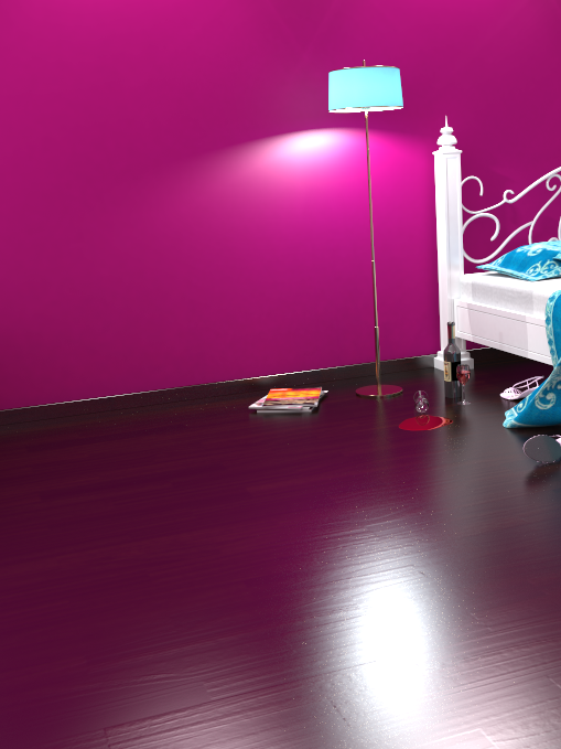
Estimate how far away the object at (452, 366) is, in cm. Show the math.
Edges: (452, 321), (451, 399)
Physical size ≈ 31.4 cm
Apparent size = √((452 − 451)² + (399 − 321)²) = 78 px
Focal length ≈ 980 px
Depth = focal length × physical size / apparent size = 980 × 31.4 / 78 = 394.5 cm
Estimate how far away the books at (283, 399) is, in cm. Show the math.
Edges: (250, 404), (319, 402)
Physical size ≈ 28.4 cm
Apparent size = √((319 − 250)² + (404 − 402)²) = 69 px
Depth = focal length × physical size / apparent size = 980 × 28.4 / 69 = 403.4 cm
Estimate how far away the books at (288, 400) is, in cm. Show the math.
Edges: (251, 404), (319, 404)
Physical size ≈ 28.2 cm
Apparent size = 319 − 251 = 68 px
Depth = focal length × physical size / apparent size = 980 × 28.2 / 68 = 406.4 cm
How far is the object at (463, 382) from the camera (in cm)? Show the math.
Edges: (464, 364), (464, 405)
Physical size ≈ 16.3 cm
Apparent size = 405 − 364 = 41 px
Depth = focal length × physical size / apparent size = 980 × 16.3 / 41 = 389.6 cm
